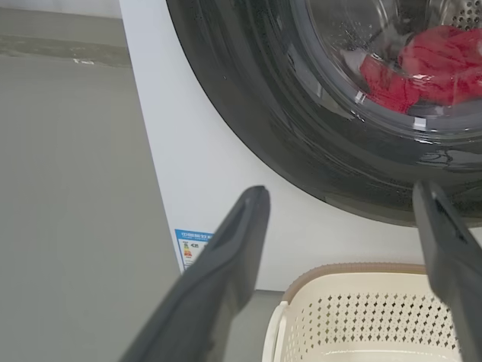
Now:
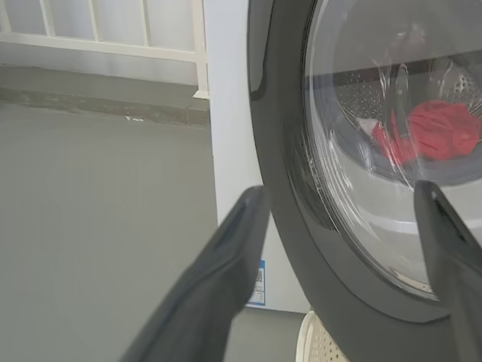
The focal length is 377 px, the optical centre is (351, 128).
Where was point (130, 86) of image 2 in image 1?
[78, 24]
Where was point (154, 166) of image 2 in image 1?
[106, 117]
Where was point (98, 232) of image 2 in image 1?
[36, 196]
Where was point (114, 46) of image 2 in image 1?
out of view
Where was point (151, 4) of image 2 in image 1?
out of view
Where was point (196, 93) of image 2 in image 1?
hidden
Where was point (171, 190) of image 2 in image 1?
[125, 144]
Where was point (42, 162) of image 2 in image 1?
out of view
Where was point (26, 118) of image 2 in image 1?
out of view
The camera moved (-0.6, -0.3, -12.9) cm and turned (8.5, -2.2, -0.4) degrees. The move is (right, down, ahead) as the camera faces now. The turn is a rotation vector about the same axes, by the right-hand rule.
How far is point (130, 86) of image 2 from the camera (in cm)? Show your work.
In image 1: (78, 24)
Lens distortion: too large to triangulate
Estimated depth: about 135.0 cm
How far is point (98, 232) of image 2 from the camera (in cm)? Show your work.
In image 1: (36, 196)
Lens distortion: too large to triangulate
Estimated depth: about 77.2 cm
